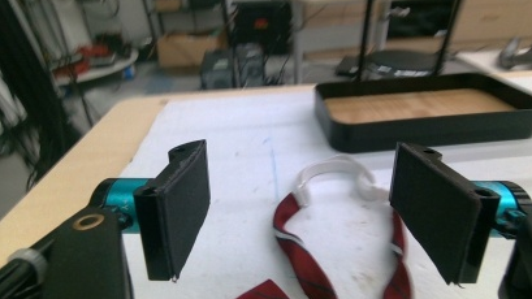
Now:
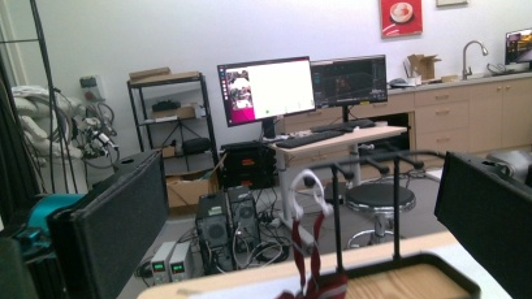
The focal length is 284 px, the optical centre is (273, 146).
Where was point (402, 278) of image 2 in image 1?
[437, 98]
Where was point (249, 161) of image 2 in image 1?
[262, 22]
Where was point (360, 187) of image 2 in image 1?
[385, 52]
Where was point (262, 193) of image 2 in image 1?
[273, 59]
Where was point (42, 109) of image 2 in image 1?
out of view
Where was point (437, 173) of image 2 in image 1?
[473, 56]
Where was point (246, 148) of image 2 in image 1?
[260, 8]
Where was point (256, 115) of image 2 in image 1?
out of view
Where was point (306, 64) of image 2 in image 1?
out of view
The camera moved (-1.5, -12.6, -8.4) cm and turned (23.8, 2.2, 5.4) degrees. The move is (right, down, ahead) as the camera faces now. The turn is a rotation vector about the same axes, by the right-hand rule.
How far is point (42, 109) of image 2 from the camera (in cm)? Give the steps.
Same point in image 1: out of view, so can't triangulate
Depth ≈ 219.1 cm
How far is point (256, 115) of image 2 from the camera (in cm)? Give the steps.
Same point in image 1: out of view, so can't triangulate
Depth ≈ 174.6 cm
